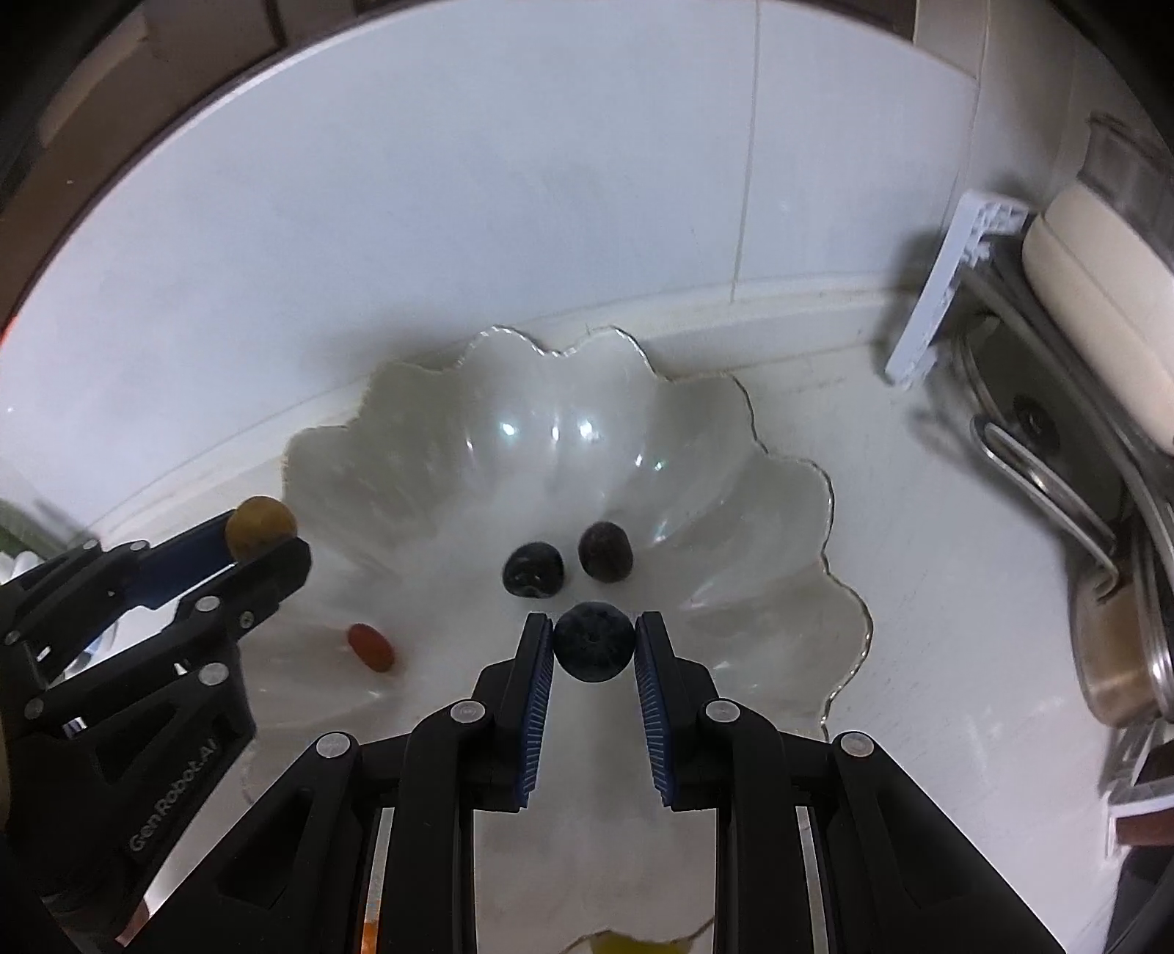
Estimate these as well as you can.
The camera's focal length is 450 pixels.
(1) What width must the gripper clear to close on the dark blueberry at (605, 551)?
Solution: 2.5 cm
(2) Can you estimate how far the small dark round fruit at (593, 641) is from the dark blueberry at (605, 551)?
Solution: 9.5 cm
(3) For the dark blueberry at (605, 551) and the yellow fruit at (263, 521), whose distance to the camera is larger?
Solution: the dark blueberry
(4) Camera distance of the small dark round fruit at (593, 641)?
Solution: 11.4 cm
